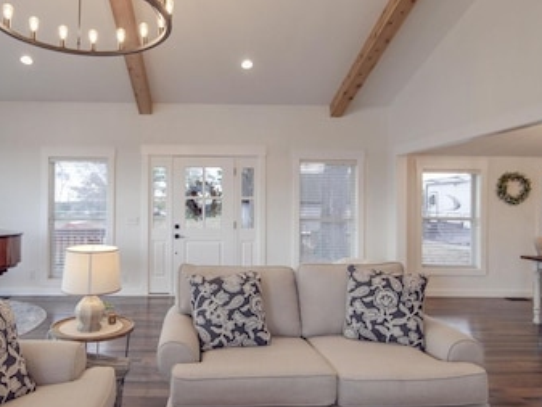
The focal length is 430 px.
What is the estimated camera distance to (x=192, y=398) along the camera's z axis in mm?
2075

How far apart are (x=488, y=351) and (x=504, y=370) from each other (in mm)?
456

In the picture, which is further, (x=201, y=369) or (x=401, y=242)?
(x=401, y=242)

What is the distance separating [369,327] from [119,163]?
14.0 feet

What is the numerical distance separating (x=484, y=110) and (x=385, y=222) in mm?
2457

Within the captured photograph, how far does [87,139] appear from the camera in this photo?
5.68 m

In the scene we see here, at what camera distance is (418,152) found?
582cm

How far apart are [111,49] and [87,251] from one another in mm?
3000

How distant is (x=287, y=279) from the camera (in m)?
2.97

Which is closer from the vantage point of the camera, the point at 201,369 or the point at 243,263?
the point at 201,369

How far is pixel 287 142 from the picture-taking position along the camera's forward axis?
6.26 metres

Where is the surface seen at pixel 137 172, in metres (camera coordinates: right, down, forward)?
(-1.92, -0.43, 5.82)

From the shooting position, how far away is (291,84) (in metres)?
5.71

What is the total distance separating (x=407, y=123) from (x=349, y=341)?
13.0 ft

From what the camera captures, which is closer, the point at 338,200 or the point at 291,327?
the point at 291,327

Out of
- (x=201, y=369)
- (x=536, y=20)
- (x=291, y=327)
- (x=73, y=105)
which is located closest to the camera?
(x=201, y=369)

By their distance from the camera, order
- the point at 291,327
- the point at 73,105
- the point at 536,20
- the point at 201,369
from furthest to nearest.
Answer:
the point at 73,105 → the point at 536,20 → the point at 291,327 → the point at 201,369

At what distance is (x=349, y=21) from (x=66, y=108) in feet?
12.5

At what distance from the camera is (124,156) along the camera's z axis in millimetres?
5787

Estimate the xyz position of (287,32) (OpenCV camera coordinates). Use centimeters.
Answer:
(12, -184, 473)

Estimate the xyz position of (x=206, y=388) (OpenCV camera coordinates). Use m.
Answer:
(-0.33, 0.91, 2.09)

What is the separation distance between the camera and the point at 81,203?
5.75 m

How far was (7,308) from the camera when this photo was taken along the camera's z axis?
75.7 inches
